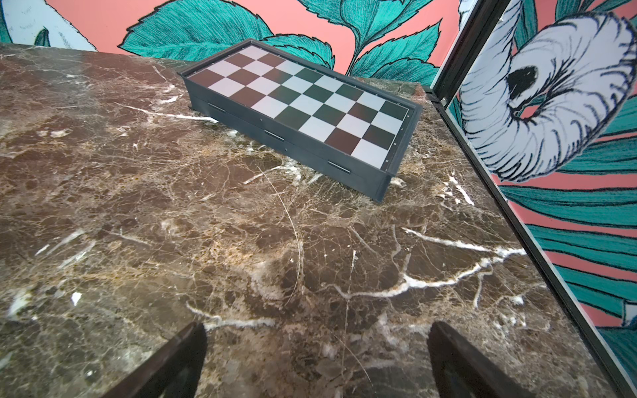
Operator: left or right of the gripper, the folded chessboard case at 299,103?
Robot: left
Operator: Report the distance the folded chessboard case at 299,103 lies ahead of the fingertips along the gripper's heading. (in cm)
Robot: approximately 20 cm
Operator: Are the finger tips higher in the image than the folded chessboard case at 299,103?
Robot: no
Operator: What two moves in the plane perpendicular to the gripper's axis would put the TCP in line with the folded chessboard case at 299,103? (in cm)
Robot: left 2 cm, up 7 cm
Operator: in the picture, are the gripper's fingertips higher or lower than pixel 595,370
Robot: higher
